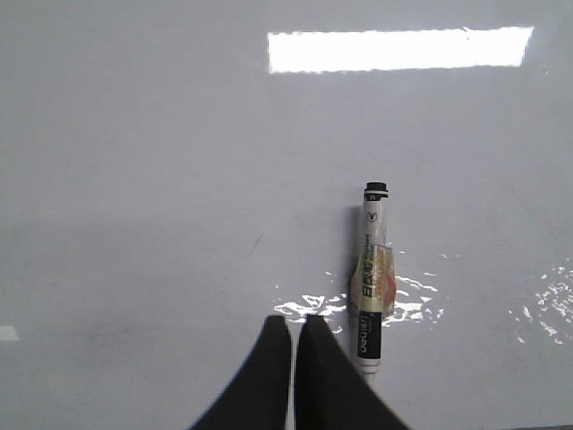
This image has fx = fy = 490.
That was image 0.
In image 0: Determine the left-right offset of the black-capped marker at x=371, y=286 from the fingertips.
51 mm right
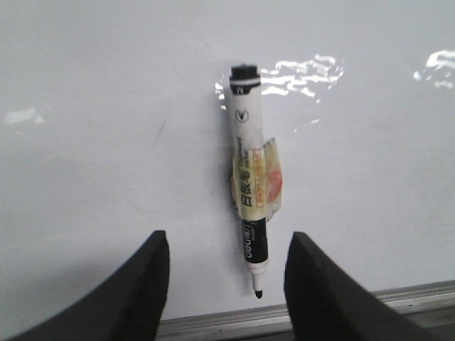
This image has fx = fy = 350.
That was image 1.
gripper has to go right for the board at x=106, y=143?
no
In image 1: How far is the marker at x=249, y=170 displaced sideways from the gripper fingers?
12 mm right
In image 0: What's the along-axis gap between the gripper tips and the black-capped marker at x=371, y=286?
173 mm
